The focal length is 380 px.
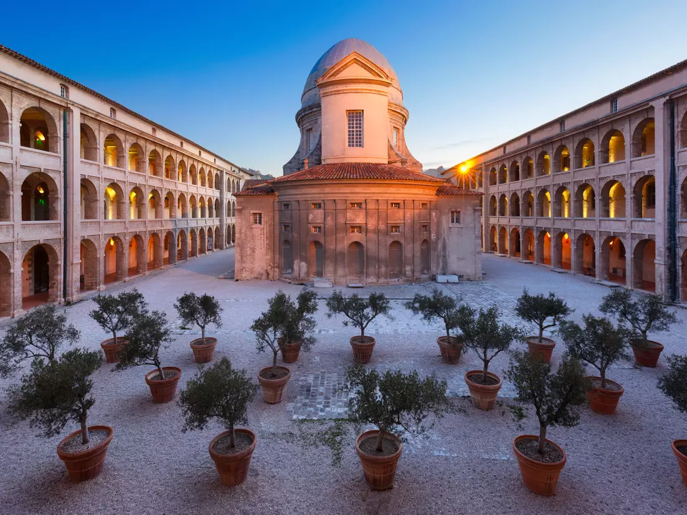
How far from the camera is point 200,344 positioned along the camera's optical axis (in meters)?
14.3

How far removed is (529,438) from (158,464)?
7.90m

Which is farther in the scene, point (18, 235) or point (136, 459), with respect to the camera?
point (18, 235)

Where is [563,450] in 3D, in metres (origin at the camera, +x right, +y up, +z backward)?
(4.89, -4.28, -8.35)

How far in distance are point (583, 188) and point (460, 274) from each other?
12776mm

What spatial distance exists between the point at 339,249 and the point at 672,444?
22.3 m

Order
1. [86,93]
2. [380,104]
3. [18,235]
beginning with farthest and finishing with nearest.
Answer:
[380,104] > [86,93] > [18,235]

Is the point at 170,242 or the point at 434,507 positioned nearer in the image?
the point at 434,507

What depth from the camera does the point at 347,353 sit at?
1479cm

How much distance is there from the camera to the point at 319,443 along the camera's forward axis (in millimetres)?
8927

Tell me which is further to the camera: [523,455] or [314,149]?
[314,149]

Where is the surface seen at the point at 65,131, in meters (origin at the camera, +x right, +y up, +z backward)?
(-16.67, 7.60, -22.84)

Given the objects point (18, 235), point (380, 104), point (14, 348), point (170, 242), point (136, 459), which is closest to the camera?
point (136, 459)

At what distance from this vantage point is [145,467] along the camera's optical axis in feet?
26.3

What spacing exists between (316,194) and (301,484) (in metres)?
22.7

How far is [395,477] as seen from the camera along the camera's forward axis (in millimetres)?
7704

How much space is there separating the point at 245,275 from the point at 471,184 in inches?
1450

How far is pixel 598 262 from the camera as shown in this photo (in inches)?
1146

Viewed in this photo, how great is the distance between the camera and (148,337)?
1045cm

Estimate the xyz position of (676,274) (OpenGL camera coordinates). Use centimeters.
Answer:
(1951, -102, -2201)

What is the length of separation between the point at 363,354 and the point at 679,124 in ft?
74.9

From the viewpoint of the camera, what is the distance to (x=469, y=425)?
31.6 ft

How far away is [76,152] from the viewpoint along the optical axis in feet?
77.3
